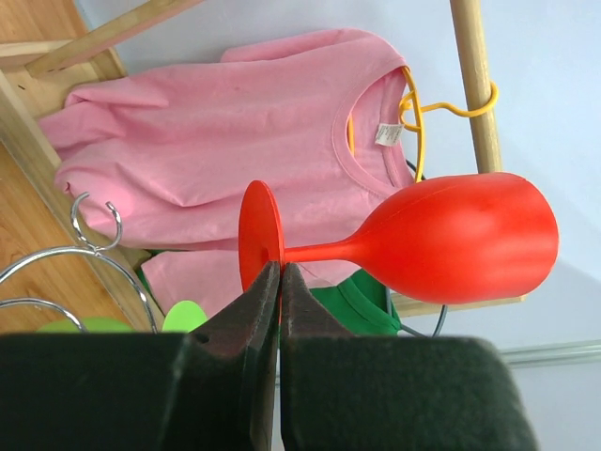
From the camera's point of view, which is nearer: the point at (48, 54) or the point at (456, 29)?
point at (456, 29)

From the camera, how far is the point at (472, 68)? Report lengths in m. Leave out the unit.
0.411

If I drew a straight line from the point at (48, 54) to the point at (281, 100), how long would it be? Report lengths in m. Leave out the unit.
0.320

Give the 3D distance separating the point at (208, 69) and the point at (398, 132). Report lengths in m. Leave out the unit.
0.333

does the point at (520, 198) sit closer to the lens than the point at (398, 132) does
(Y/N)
Y

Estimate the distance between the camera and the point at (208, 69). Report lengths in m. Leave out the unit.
0.591

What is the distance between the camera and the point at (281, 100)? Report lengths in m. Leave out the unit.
0.535

